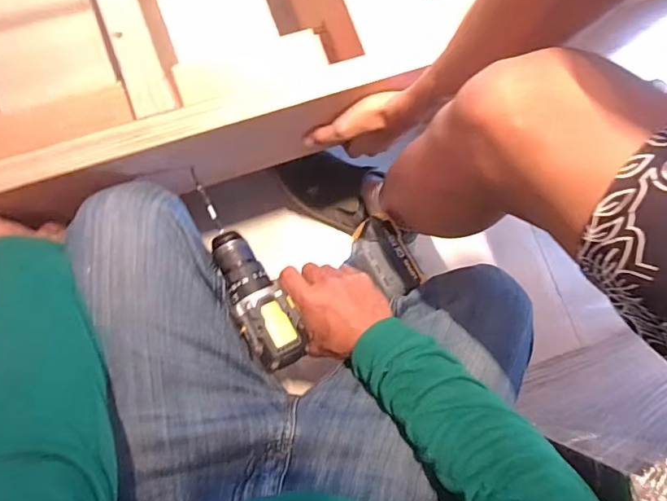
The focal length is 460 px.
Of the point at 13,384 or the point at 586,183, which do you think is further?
the point at 13,384

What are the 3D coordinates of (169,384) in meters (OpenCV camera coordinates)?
(-0.155, 0.128, 0.441)

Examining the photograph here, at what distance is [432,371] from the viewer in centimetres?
43.4

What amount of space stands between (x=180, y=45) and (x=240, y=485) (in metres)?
0.719

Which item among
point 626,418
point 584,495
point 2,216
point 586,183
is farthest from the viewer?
point 2,216

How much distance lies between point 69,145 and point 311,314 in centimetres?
29.5

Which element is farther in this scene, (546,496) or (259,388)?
(259,388)

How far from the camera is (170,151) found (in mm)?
598

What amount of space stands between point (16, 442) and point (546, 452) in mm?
394

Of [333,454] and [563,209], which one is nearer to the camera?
[563,209]

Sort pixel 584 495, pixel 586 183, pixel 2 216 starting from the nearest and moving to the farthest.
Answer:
pixel 586 183 → pixel 584 495 → pixel 2 216

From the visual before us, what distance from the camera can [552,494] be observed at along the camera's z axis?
1.110 ft

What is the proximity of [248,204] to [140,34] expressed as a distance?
29.5 cm

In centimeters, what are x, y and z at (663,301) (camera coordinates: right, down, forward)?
(20.3, 3.1, 27.3)

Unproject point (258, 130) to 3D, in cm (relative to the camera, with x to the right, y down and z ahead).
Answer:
(-10.5, -16.8, 66.7)

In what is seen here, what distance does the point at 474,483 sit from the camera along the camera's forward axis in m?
0.371

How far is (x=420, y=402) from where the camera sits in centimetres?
43.0

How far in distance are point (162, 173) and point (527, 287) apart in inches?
24.62

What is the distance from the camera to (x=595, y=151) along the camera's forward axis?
0.895ft

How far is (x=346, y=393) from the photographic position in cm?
48.6

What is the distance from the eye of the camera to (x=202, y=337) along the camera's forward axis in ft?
1.545

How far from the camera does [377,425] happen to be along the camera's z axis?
46.4 cm

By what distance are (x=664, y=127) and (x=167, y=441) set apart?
45.6 cm
